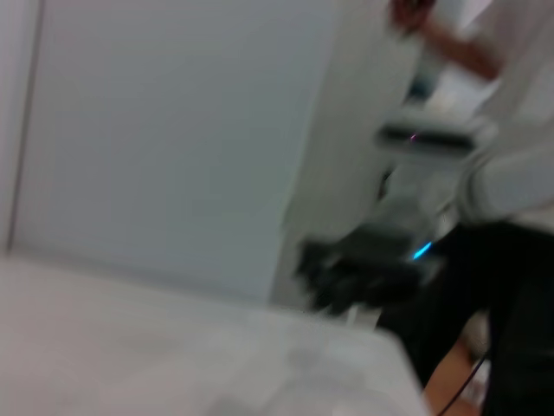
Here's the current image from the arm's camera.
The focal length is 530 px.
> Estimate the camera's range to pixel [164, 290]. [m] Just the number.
0.806
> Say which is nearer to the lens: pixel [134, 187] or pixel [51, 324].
pixel [51, 324]
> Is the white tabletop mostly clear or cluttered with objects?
Mostly clear
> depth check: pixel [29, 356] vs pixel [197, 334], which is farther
pixel [197, 334]
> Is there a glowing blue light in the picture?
Yes, there is a small glowing blue light on the robot arm.
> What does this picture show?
A blurry, tilted view of a white tabletop beside a pale wall or panel, with a white and black robot arm on the right and part of a person behind it.
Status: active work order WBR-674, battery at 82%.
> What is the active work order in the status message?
WBR-674
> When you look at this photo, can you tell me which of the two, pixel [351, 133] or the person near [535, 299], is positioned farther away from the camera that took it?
pixel [351, 133]
